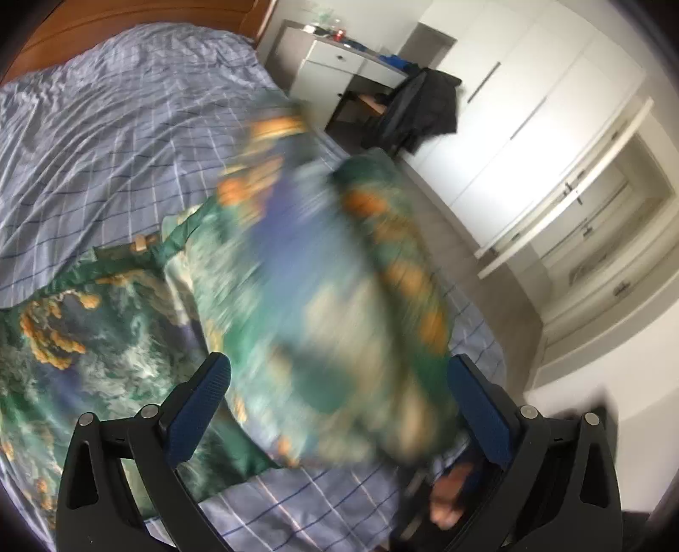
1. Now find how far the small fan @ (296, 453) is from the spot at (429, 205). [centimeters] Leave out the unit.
No small fan visible
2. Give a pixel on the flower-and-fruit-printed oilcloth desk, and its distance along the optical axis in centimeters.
Not found
3. Please report the distance between the lens and the spot at (520, 226). [centimeters] Leave out the unit.
165
